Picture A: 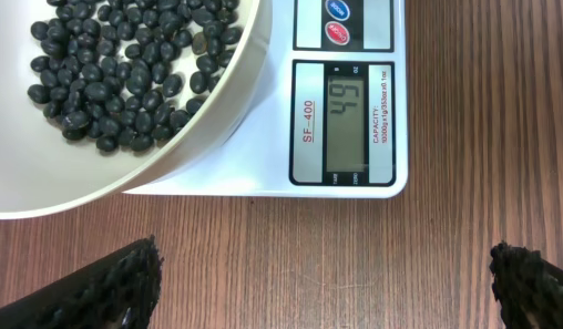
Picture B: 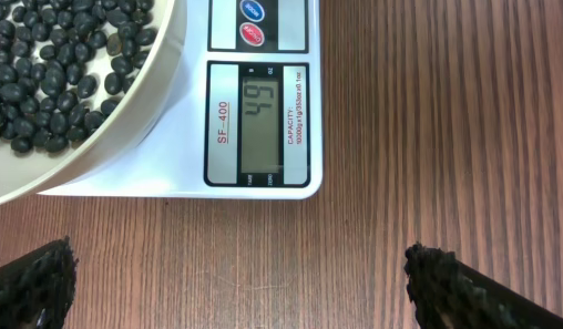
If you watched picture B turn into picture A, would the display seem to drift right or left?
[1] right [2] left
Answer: [1] right
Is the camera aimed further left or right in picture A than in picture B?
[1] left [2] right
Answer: [1] left
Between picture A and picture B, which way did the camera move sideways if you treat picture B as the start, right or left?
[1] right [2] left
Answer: [2] left
